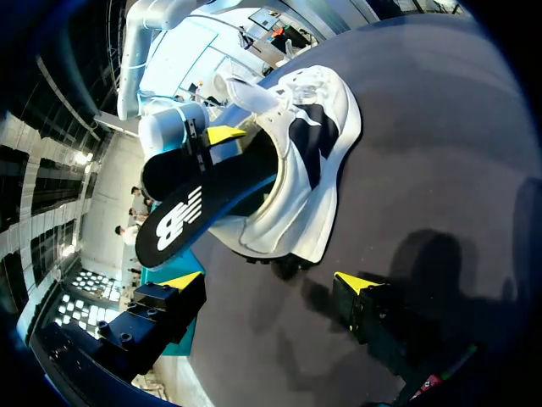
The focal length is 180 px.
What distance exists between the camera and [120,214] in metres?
4.770

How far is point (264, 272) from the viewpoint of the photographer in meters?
0.239

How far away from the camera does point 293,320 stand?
17.7cm

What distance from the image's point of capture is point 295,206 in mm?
151

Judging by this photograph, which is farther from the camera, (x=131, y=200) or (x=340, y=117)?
(x=131, y=200)

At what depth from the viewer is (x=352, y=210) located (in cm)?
16.9

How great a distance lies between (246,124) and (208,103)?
3888mm

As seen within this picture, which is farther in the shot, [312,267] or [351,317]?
[312,267]

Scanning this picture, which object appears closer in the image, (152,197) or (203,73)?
(152,197)

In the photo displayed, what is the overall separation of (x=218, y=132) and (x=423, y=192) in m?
0.213

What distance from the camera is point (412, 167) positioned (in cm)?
12.7

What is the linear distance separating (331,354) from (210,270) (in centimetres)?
30.9

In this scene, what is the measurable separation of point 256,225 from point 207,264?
0.307 metres

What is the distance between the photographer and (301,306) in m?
0.176

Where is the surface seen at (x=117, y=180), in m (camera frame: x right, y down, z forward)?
(-5.500, -0.993, 4.682)

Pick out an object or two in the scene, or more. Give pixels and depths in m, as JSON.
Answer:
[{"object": "shoe", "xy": [308, 145], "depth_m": 0.154}]

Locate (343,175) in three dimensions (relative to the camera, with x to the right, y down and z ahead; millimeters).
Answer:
(84, -37, 190)

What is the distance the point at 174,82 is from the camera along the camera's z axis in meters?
2.480
